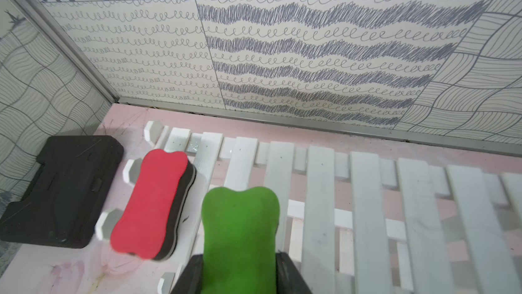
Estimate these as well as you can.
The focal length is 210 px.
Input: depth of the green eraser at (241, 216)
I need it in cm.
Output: 9.4 cm from the camera.
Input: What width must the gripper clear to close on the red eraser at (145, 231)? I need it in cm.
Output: About 3.6 cm, judging by the image.
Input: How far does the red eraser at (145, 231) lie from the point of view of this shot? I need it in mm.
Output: The depth is 134 mm.
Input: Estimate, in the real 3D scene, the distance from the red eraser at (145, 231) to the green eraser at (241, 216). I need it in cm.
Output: It comes to 7.6 cm.
